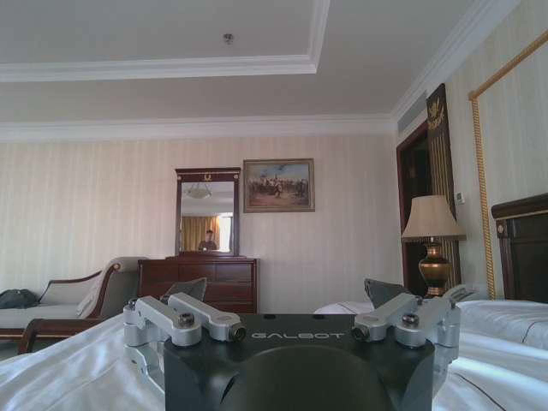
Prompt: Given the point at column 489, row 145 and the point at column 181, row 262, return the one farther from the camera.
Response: The point at column 181, row 262 lies farther out.

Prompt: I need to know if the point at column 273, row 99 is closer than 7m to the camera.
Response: Yes

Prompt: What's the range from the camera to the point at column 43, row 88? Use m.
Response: It's 3.13m away.

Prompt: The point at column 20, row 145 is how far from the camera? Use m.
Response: Looks like 3.95m.

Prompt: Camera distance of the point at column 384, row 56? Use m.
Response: I'd say 2.74m.

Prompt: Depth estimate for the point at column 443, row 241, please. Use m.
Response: Its depth is about 2.67m.

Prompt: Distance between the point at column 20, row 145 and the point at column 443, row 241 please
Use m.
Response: Around 4.64m.

